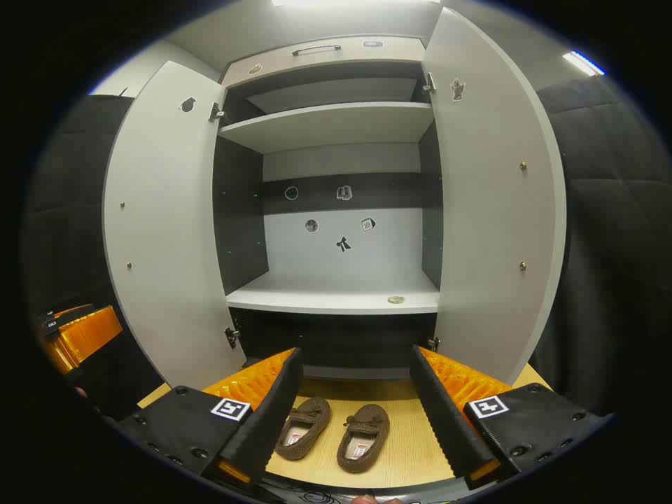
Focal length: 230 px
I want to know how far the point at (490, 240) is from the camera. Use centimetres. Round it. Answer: 20 cm from the camera.
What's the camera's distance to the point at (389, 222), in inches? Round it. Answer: It's roughly 25 in from the lens.
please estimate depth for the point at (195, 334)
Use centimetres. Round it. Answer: Around 33 cm.
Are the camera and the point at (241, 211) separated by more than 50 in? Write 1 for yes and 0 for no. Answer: 0
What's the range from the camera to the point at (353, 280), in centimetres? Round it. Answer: 58 cm or so.
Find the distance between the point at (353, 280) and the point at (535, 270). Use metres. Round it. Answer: ~0.48 m
